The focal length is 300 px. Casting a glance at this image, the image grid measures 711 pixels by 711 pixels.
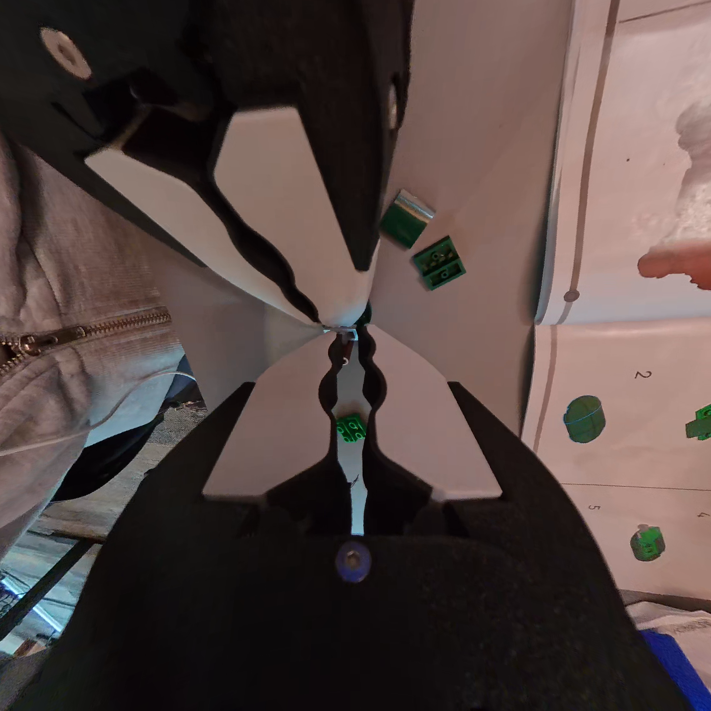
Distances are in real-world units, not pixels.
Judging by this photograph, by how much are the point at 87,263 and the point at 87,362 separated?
0.057m

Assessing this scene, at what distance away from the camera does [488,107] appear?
3.99 inches

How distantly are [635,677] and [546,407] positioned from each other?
0.393 feet

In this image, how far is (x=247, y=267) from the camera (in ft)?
0.310

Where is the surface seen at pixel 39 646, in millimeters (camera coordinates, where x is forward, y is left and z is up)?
(2791, 2961, -2718)

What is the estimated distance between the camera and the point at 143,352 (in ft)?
0.675

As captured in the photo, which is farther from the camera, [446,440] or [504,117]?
[504,117]

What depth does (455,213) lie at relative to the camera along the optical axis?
11.8 cm

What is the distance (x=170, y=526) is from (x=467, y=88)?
149mm

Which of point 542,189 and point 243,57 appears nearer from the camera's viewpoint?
point 243,57

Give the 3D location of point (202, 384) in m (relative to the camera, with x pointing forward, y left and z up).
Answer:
(0.189, 0.097, -0.019)

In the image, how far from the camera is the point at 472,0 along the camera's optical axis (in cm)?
9.1

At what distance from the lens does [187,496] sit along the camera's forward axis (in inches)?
2.46

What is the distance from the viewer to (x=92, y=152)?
69 millimetres

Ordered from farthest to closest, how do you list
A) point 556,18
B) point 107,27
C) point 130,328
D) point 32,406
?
1. point 130,328
2. point 32,406
3. point 556,18
4. point 107,27

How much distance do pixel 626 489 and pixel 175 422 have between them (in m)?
1.509

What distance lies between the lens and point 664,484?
0.155 meters

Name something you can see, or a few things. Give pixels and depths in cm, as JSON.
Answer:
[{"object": "studded green plate", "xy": [351, 428], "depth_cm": 17.7}, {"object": "smooth sloped brick", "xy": [407, 224], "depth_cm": 11.9}, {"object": "instruction booklet", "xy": [634, 442], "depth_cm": 14.7}, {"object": "counter", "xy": [461, 154], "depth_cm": 10.9}]
